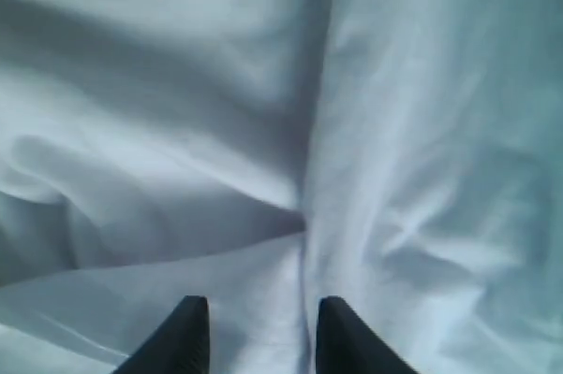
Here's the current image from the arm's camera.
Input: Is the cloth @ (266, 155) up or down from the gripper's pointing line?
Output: up
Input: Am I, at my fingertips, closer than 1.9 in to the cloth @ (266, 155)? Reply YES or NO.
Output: NO
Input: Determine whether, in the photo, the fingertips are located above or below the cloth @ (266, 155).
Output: below
